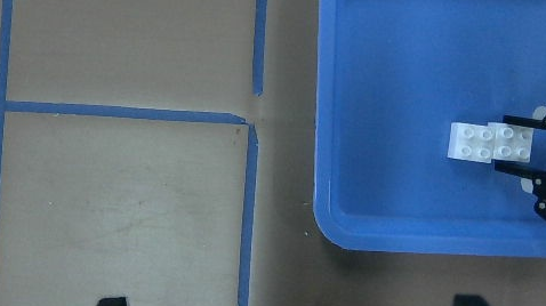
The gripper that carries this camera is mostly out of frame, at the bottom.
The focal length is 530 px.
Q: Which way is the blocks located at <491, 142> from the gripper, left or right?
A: right
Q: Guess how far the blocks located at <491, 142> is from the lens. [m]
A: 0.465 m
